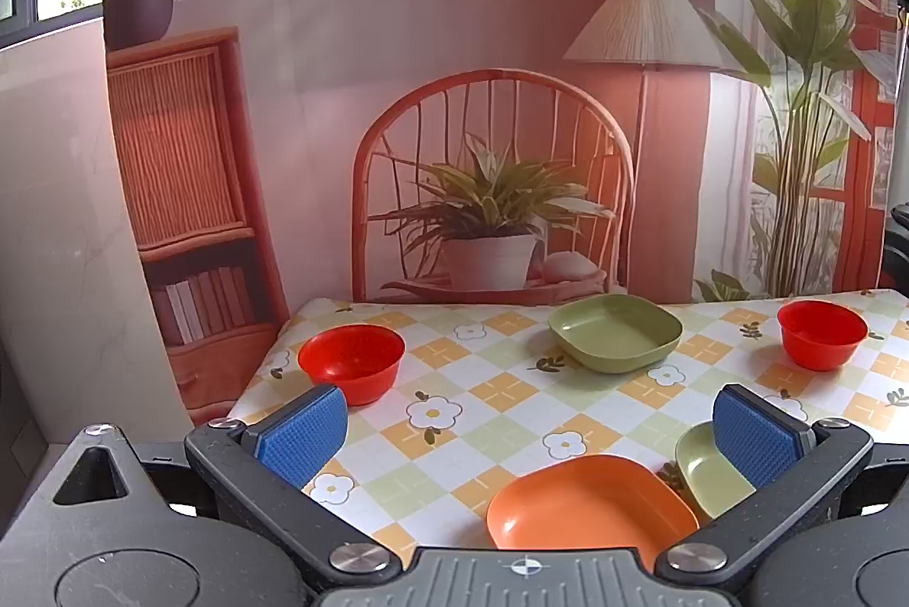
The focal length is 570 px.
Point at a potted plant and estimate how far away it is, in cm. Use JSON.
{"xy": [489, 210], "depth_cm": 83.2}
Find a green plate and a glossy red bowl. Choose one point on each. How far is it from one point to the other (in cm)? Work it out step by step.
Green plate: pixel (616, 335), depth ≈ 70.9 cm
Glossy red bowl: pixel (357, 359), depth ≈ 62.8 cm
Offset across the image ≈ 30.7 cm
Depth offset = 70.9 - 62.8 = 8.1 cm
Total distance = √(offset across the image² + depth offset²) = √(30.7² + 8.1²) = 31.8 cm
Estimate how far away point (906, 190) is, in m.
1.044
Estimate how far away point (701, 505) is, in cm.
40.6
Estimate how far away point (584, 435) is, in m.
0.539
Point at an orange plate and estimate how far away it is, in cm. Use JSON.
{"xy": [591, 500], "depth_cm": 44.8}
